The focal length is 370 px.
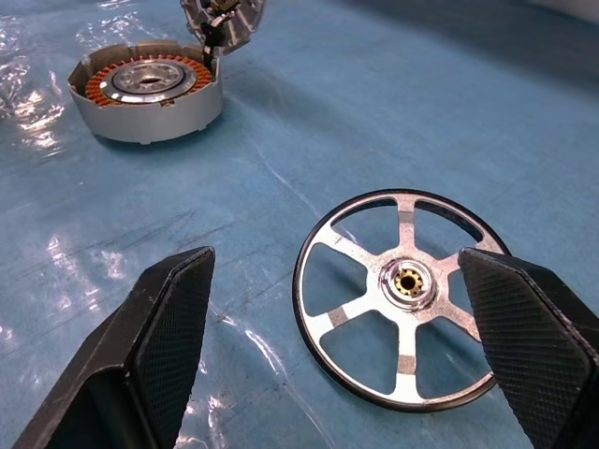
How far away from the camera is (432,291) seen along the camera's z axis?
0.133 metres

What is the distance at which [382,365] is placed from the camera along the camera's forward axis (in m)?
0.144

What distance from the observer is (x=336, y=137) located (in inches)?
9.73

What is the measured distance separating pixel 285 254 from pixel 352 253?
45 millimetres

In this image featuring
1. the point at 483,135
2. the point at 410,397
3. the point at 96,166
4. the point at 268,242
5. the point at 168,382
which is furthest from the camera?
the point at 483,135

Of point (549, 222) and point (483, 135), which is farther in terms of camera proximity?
point (483, 135)

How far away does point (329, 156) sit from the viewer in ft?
0.760

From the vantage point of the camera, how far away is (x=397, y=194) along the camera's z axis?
0.504 feet

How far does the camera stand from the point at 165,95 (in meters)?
0.223

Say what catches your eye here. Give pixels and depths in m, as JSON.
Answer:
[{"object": "spoked rotor", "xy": [401, 297], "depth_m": 0.131}]

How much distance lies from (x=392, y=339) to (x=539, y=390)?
84 mm

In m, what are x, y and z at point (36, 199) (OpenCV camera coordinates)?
(-0.143, -0.015, 0.199)

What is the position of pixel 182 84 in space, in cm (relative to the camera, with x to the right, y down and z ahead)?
(-7.3, -9.1, 23.4)

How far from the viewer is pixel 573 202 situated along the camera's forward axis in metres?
0.214

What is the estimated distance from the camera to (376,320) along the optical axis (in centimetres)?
15.7

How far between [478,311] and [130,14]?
1.517ft

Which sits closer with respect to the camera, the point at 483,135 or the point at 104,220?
the point at 104,220

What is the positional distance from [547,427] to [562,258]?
14.9 centimetres
